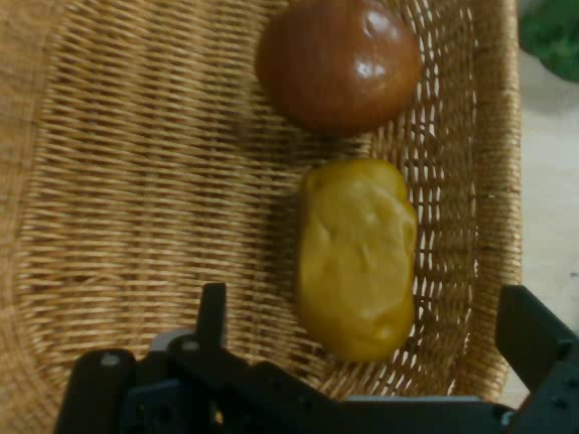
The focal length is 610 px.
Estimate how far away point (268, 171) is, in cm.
32.1
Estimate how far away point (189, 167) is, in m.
0.319
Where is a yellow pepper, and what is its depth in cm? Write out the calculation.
Position in the image: (356, 258)
Endpoints: (352, 361), (360, 159)
Size in the image = sqrt((360 - 352)^2 + (361 - 159)^2) = 202 px
Actual size: about 9.1 cm
Depth = focal length * actual size / size in the image = 610 * 9.1 / 202 = 27.5 cm
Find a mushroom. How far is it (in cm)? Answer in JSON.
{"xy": [339, 60], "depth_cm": 26.8}
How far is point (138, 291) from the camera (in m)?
0.304
